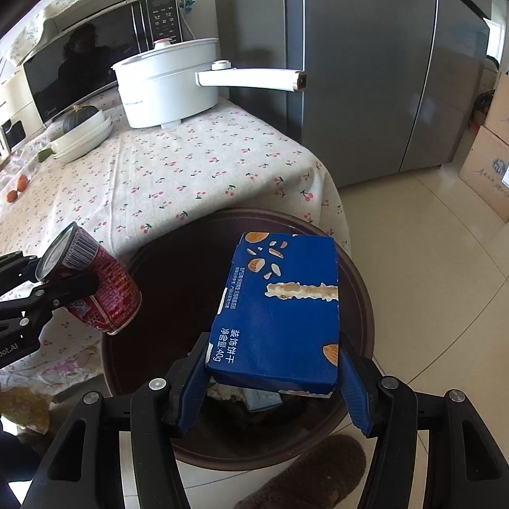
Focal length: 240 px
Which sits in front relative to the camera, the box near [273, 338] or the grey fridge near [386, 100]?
The box.
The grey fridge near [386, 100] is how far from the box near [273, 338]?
64.4 cm.
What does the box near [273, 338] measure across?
5.7 cm.
